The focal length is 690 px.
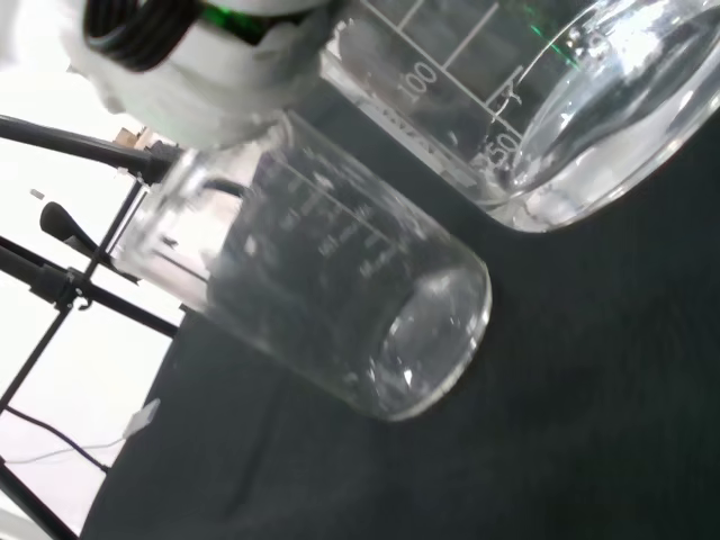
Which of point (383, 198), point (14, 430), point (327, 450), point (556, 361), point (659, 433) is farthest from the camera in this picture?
point (14, 430)

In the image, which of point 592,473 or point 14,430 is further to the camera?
point 14,430

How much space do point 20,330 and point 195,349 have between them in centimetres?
125.9

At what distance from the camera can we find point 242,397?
1.139 ft

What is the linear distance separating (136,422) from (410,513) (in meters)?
0.356

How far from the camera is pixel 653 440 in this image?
13.9 cm

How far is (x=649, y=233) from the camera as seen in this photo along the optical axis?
17.3 cm

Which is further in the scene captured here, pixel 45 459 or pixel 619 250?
pixel 45 459

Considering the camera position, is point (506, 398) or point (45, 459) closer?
point (506, 398)

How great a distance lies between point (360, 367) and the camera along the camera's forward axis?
0.666ft

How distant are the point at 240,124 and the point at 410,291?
7.0 centimetres

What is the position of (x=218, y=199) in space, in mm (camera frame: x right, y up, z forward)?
(-37, 18, 174)

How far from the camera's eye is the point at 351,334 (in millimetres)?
198

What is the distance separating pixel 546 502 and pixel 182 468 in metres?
0.253

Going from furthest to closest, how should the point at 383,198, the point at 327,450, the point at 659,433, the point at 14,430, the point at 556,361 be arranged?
the point at 14,430 > the point at 327,450 > the point at 383,198 > the point at 556,361 > the point at 659,433

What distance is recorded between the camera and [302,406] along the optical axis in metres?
0.284

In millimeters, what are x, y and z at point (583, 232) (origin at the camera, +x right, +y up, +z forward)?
(62, 11, 195)

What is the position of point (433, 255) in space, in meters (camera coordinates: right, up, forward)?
(0.021, 0.005, 0.206)

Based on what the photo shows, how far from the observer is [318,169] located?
0.185 m

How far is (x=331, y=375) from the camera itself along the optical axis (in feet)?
0.670

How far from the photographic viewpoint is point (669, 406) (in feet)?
0.462

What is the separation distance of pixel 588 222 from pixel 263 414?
179mm
